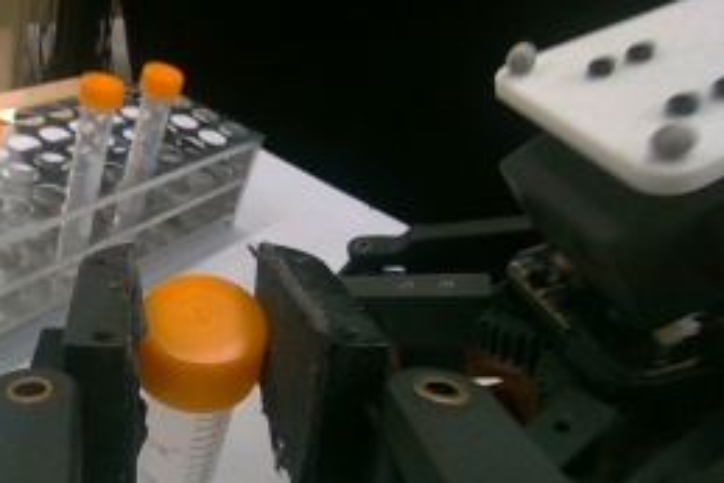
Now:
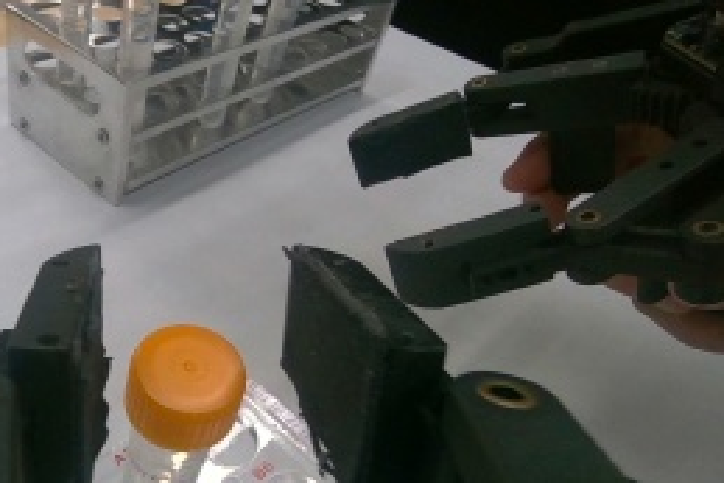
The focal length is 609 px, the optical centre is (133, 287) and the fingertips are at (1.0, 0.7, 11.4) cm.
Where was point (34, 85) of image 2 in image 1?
out of view
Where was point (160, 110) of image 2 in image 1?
[6, 268]
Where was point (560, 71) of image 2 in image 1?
[406, 286]
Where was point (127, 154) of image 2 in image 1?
out of view
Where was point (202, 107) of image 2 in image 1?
[57, 261]
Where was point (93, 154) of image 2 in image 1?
out of view
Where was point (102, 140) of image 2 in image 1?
out of view
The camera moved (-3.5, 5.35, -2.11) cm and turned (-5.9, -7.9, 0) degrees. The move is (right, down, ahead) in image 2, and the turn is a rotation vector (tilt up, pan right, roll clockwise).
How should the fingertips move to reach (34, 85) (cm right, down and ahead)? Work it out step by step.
Match in image 1: out of view, so can't triangulate
Estimated depth: about 33.7 cm
Right of the camera = (x - centre x) * depth / focal length = (34 - 133) * 33.7 / 609 = -5.5 cm
Down from the camera = (y - centre y) * depth / focal length = (85 - 287) * 33.7 / 609 = -11.2 cm
From the fingertips = (right, down, depth) - fingertips = (-5.5, -11.2, 33.7) - (1.0, 0.7, 11.4) = (-6.5, -11.9, 22.3) cm
If I closed now, would that point be between the fingertips? no
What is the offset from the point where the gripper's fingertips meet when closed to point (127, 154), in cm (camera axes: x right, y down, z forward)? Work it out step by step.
Match in image 1: out of view, so can't triangulate
Estimated depth: about 30.9 cm
Right of the camera = (x - centre x) * depth / focal length = (127 - 133) * 30.9 / 609 = -0.3 cm
Down from the camera = (y - centre y) * depth / focal length = (154 - 287) * 30.9 / 609 = -6.7 cm
From the fingertips = (right, down, depth) - fingertips = (-0.3, -6.7, 30.9) - (1.0, 0.7, 11.4) = (-1.3, -7.4, 19.5) cm
If I closed now, would that point be between the fingertips? no
